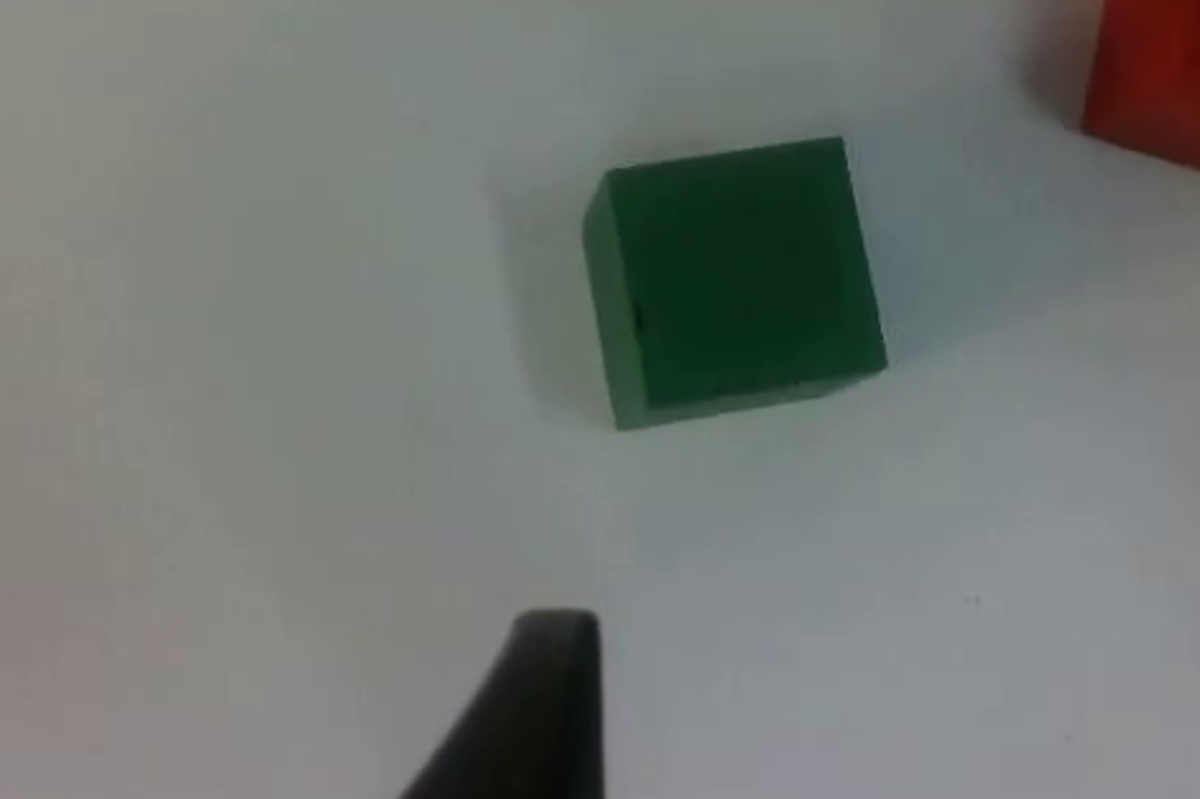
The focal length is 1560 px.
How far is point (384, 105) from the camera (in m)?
0.356
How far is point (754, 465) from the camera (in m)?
0.351
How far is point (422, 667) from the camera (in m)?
0.332
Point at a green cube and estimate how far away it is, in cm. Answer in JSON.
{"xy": [734, 279], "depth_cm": 31.0}
